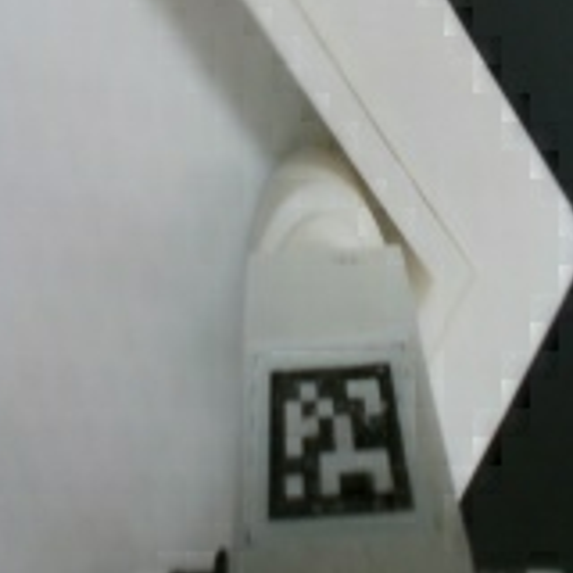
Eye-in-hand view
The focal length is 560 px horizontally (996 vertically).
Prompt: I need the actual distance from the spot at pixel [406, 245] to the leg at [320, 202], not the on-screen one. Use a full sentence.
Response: The actual distance between the spot at pixel [406, 245] and the leg at [320, 202] is close to 2.3cm.

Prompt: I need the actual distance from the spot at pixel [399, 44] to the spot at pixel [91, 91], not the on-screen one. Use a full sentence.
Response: The actual distance between the spot at pixel [399, 44] and the spot at pixel [91, 91] is close to 7.7cm.

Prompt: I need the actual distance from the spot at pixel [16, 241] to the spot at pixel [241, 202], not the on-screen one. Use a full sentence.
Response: The actual distance between the spot at pixel [16, 241] and the spot at pixel [241, 202] is close to 5.8cm.

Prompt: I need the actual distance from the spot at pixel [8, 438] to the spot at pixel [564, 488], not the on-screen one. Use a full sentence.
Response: The actual distance between the spot at pixel [8, 438] and the spot at pixel [564, 488] is close to 16.5cm.

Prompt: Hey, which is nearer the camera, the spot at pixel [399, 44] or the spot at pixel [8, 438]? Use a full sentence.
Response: Of the spot at pixel [399, 44] and the spot at pixel [8, 438], the one in front from the camera's view is the spot at pixel [399, 44].

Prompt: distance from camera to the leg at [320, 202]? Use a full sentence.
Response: In this image, the depth of the leg at [320, 202] is roughly 12.5cm.

